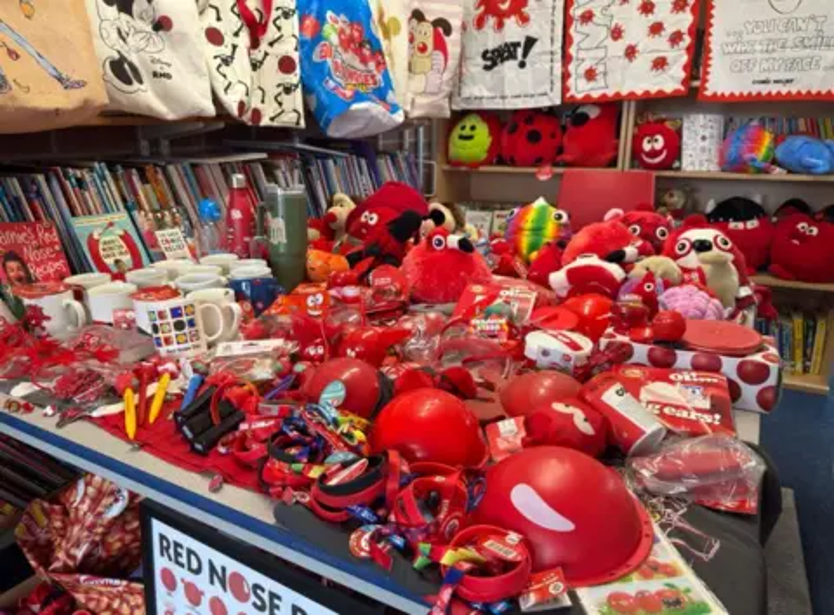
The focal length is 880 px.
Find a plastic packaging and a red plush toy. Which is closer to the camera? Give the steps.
Plastic packaging: pixel (704, 473), depth ≈ 120.8 cm
Red plush toy: pixel (443, 268), depth ≈ 187.3 cm
Comparison: 120.8 < 187.3
Closer: plastic packaging
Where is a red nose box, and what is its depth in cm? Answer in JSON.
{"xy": [735, 369], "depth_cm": 141.9}
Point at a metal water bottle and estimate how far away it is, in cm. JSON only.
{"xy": [287, 233], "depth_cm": 190.6}
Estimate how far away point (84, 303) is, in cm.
166.9
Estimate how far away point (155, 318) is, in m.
1.51
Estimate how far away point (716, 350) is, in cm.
143.8
